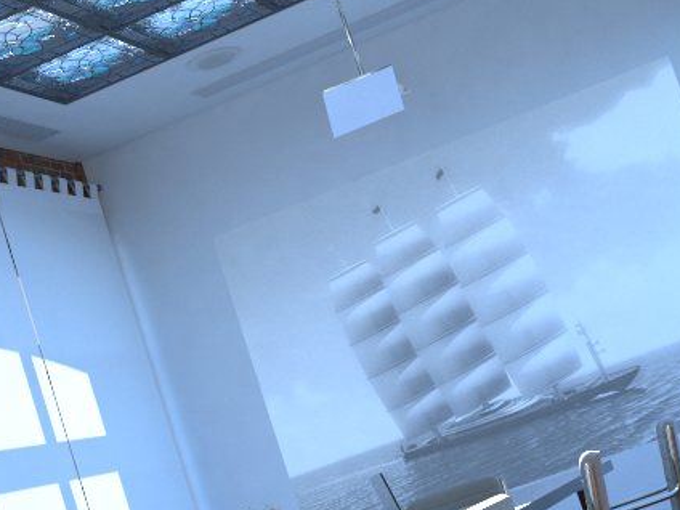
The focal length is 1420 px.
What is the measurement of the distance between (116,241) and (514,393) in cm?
317

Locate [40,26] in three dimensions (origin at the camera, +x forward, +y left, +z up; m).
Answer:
(8.01, 1.63, 1.25)

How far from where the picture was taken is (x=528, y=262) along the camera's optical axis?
951cm

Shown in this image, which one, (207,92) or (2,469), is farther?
(207,92)

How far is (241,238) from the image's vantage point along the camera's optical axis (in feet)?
33.6

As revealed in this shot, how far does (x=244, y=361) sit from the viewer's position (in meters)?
10.2

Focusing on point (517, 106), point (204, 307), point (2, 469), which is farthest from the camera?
point (204, 307)

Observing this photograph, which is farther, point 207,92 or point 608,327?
point 207,92

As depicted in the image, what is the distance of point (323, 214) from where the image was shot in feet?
32.9

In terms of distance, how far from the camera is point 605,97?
9386 mm

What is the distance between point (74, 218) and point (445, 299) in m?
2.65

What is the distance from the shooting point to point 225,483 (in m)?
10.2

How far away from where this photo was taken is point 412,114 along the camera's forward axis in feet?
32.3

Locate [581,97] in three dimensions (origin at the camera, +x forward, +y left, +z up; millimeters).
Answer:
(9437, -1616, 1058)

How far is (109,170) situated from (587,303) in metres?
3.68

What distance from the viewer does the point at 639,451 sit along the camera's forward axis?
9.19m

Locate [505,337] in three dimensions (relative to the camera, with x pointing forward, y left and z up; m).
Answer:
(9.54, -1.12, -0.56)

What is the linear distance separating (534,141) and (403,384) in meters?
1.88

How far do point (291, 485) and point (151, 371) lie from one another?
1310 millimetres

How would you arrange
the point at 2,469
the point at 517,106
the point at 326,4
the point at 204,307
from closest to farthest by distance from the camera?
the point at 2,469, the point at 326,4, the point at 517,106, the point at 204,307

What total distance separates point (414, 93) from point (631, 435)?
9.07 feet

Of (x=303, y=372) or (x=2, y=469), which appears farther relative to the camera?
(x=303, y=372)

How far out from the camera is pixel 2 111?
9104 millimetres
